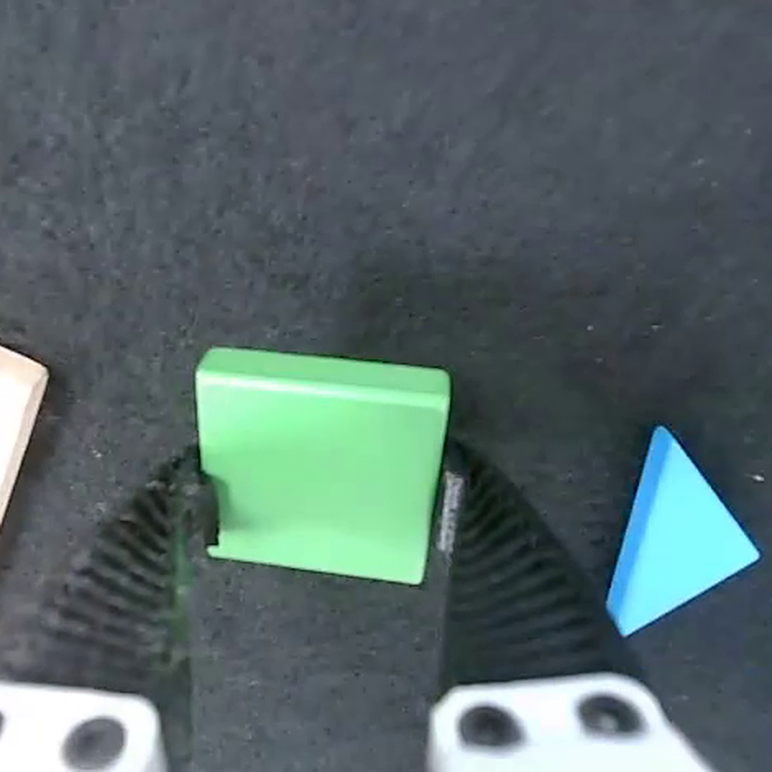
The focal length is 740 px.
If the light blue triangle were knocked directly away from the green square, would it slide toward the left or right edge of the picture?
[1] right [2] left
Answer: [1]
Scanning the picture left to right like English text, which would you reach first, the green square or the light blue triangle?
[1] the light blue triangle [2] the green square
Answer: [2]
